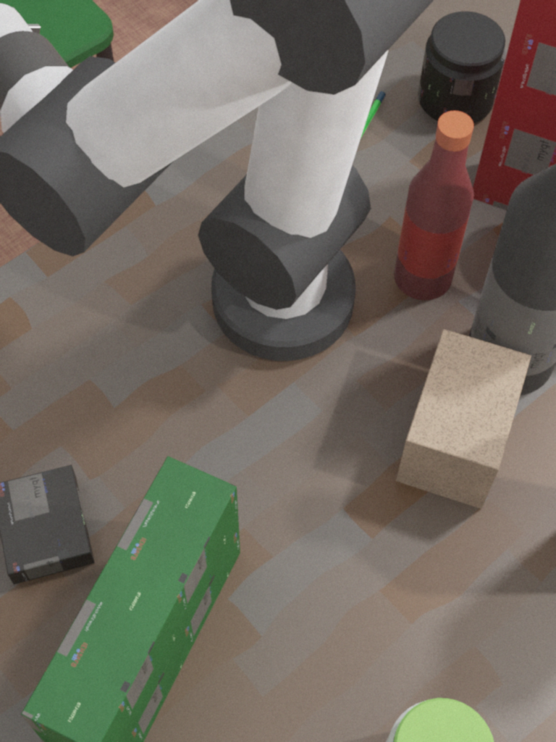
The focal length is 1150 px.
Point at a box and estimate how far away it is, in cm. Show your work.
Pixel: (463, 419)
Edges: (439, 494), (487, 342)
Size in pixels = √((487 − 439)² + (494 − 342)²) = 159 px
Physical size ≈ 14.6 cm
Depth = focal length × physical size ÷ size in pixels = 1150 × 14.6 ÷ 159 = 105.6 cm
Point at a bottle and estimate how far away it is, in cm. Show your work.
Pixel: (436, 213)
Edges: (407, 197), (469, 213)
Size in pixels = √((469 − 407)² + (213 − 197)²) = 64 px
Physical size ≈ 5.9 cm
Depth = focal length × physical size ÷ size in pixels = 1150 × 5.9 ÷ 64 = 106.0 cm
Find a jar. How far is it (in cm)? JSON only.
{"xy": [462, 66], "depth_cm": 119.5}
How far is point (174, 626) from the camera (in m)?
0.888
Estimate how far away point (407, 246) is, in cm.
110.5
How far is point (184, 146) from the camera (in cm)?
85.8
